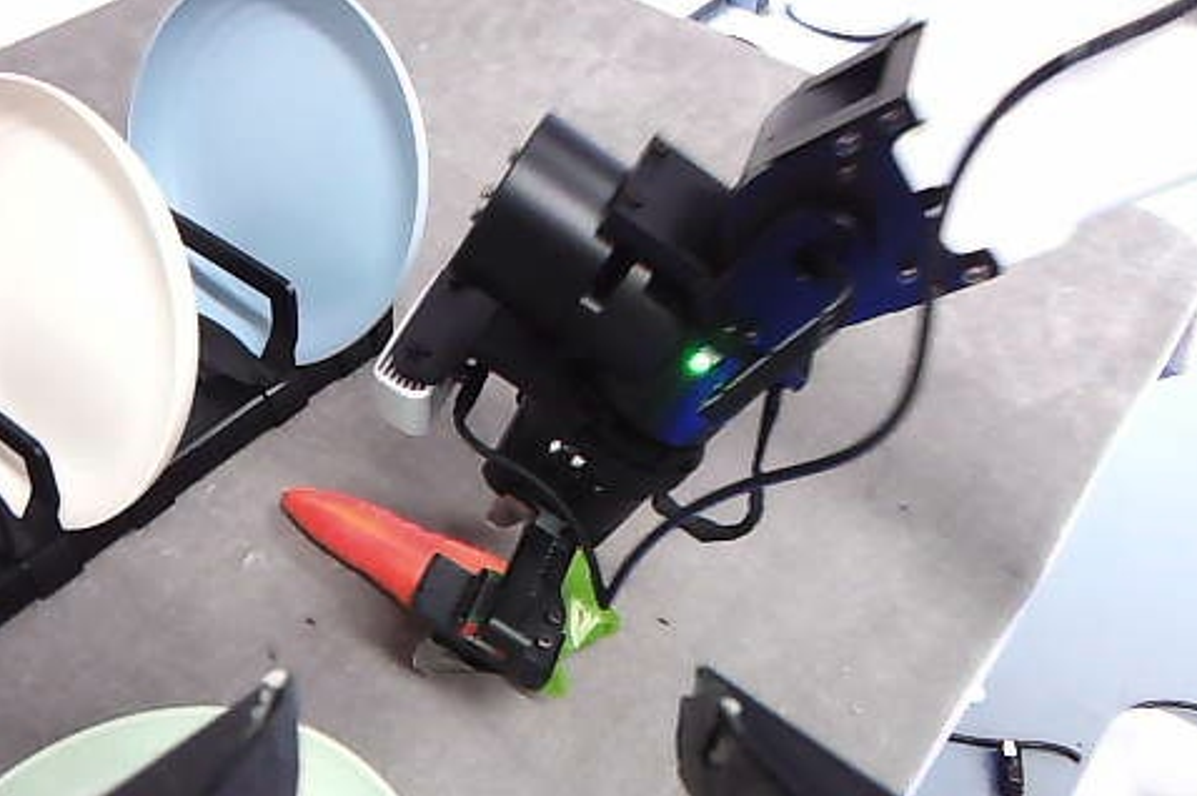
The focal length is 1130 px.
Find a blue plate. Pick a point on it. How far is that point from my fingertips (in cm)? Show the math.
Where the fingertips would meet: at (494, 708), depth ~ 13.3 cm
Blue plate: at (279, 133), depth ~ 59.5 cm
Ahead = object depth - fingertip depth = 59.5 - 13.3 = 46.2 cm
Right of the fingertips ~ -11.2 cm
Down from the fingertips ~ -20.7 cm
Straight-line distance = sqrt(ahead**2 + right**2 + down**2) = sqrt(46.2**2 + (-11.2)**2 + (-20.7)**2) = 51.8 cm
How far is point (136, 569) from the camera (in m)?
0.549
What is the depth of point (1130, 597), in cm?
155.8
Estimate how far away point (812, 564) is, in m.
0.572
